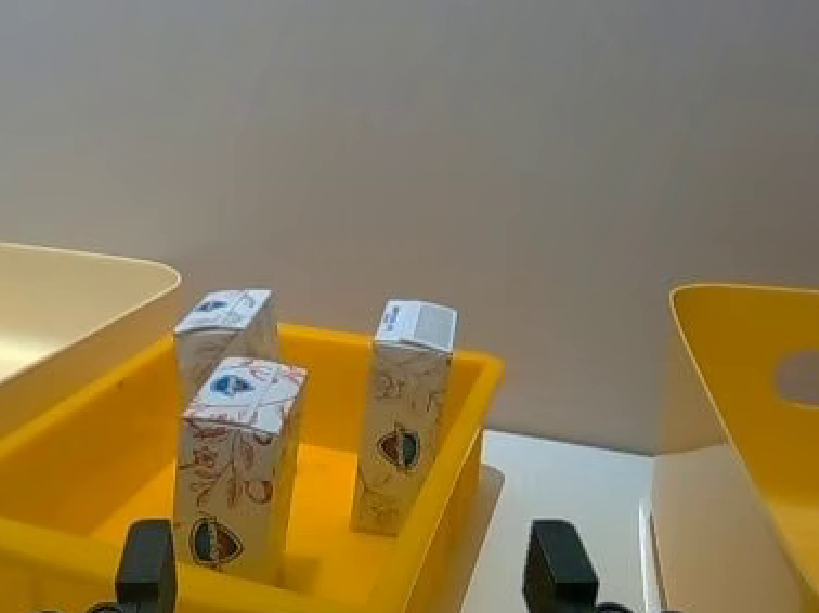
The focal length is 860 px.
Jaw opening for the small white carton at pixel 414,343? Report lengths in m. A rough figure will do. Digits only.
0.03

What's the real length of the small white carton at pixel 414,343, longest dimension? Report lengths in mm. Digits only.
111

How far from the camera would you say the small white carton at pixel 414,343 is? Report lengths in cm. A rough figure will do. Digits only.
37

